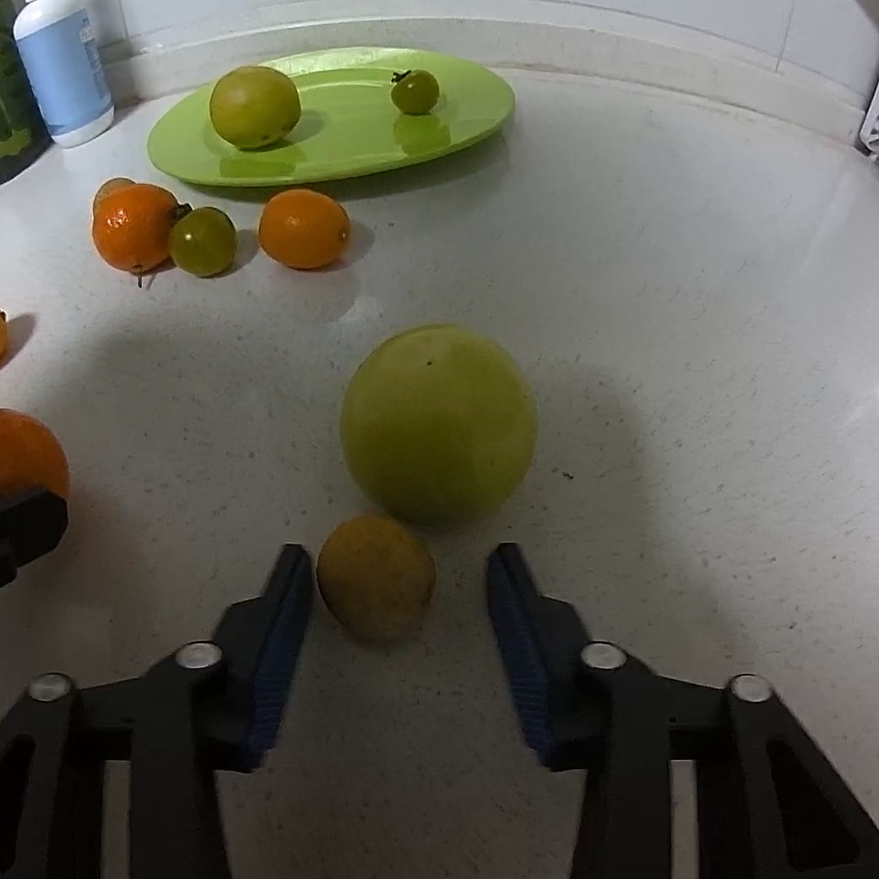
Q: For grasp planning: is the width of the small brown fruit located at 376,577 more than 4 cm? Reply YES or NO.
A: NO.
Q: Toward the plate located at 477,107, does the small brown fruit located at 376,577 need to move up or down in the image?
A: Up.
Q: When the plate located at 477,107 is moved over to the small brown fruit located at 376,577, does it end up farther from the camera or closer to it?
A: Closer.
